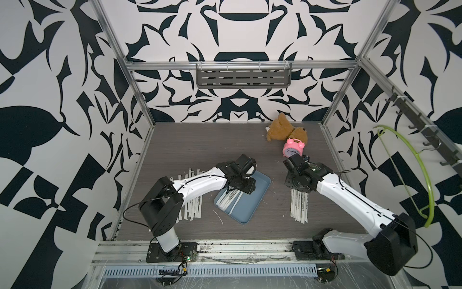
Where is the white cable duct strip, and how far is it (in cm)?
(299, 269), 72.1 cm
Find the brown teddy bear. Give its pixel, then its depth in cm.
(281, 129), 107.6 cm
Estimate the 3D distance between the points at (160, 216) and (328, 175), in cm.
48.9
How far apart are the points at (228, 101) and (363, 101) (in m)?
0.725
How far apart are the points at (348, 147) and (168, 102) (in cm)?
110.4
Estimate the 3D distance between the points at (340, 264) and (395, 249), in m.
0.426
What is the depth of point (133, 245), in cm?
78.3
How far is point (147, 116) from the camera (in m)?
1.188
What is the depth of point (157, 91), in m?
1.086
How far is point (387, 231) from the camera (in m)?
0.406
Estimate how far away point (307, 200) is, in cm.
89.4
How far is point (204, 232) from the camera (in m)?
0.807
